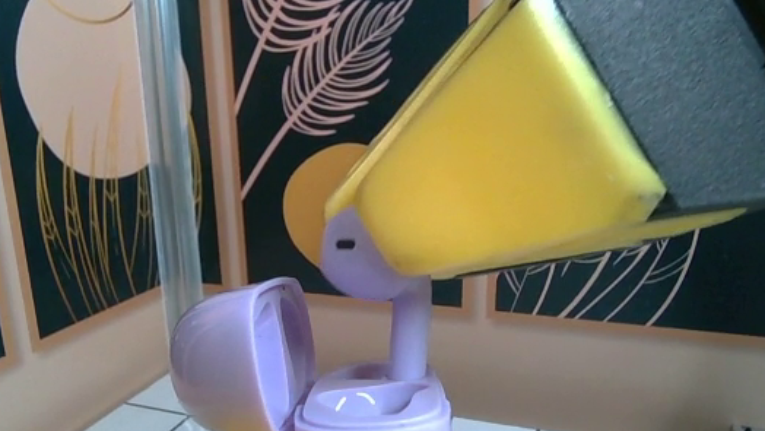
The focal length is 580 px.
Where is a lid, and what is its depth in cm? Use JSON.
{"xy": [244, 361], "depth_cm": 7.9}
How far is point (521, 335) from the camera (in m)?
0.718
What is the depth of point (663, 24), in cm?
7.7
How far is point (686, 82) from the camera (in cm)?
7.7
